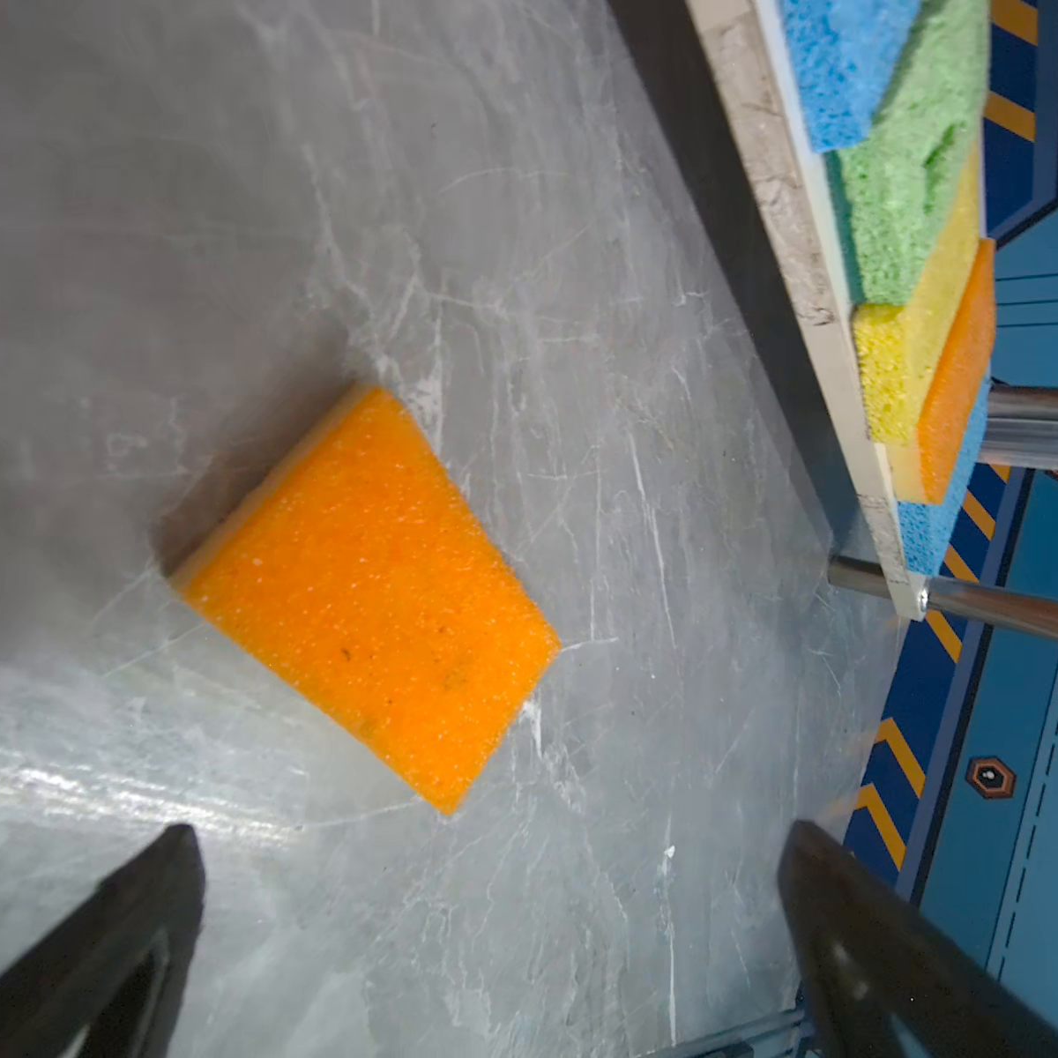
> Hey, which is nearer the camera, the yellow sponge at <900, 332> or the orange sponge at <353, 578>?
the orange sponge
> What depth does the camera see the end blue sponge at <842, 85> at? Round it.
17 centimetres
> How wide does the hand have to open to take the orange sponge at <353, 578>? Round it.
6 centimetres
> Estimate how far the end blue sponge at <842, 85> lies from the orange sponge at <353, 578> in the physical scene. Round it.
19 centimetres
